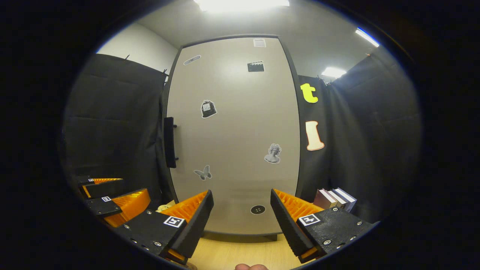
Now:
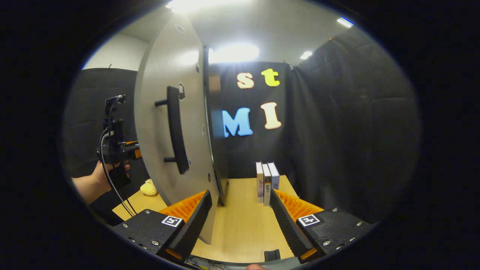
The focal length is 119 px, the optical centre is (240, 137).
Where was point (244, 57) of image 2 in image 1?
hidden
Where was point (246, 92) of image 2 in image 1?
hidden
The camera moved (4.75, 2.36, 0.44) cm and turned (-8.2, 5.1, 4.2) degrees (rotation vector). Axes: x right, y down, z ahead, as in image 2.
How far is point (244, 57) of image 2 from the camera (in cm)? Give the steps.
Same point in image 1: hidden, so can't triangulate
Depth: about 121.5 cm
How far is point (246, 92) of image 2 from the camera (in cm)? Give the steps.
Same point in image 1: hidden, so can't triangulate
Depth: about 114.2 cm
